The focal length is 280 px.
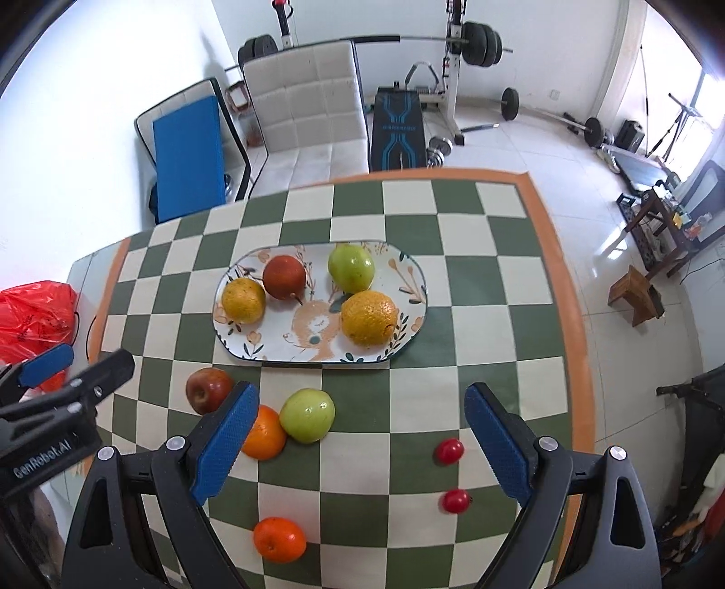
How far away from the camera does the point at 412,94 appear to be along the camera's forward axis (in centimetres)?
141.6

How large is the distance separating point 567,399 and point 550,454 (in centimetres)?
31.4

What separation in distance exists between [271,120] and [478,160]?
1.23 meters

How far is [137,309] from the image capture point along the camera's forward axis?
15.67 inches

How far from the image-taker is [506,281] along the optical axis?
0.35 metres

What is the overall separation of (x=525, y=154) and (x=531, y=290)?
5.736ft

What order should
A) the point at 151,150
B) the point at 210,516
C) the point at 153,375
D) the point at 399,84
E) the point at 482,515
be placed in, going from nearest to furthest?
the point at 482,515, the point at 210,516, the point at 153,375, the point at 151,150, the point at 399,84

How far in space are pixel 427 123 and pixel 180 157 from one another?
1.62m

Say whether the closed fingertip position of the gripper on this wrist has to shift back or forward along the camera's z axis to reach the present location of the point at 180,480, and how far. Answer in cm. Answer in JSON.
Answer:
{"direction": "back", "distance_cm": 7.6}

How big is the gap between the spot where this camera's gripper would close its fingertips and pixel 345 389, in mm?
200

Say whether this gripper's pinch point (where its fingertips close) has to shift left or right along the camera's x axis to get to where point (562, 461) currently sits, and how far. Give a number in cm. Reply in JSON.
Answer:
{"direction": "right", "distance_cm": 5.8}

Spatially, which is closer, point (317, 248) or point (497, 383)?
point (497, 383)

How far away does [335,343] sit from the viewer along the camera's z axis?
1.086 feet

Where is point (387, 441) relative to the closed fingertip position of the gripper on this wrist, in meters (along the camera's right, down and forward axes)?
(0.030, 0.116, 0.162)

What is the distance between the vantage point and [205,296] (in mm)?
389

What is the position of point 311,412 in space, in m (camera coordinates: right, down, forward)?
(-0.049, 0.105, 0.265)

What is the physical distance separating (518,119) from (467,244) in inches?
88.21

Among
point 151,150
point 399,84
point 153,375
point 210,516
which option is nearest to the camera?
point 210,516

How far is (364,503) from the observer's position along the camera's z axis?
0.27 meters

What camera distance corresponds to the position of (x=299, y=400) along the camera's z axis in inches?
10.70

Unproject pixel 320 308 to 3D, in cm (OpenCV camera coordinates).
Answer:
(-5.1, 0.1, 35.2)

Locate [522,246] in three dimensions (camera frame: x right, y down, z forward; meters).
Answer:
(0.245, -0.092, 0.365)

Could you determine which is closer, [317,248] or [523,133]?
[317,248]

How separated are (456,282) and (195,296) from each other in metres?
0.39

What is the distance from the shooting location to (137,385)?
344 millimetres

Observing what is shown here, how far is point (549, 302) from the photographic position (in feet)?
1.08

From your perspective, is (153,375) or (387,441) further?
(153,375)
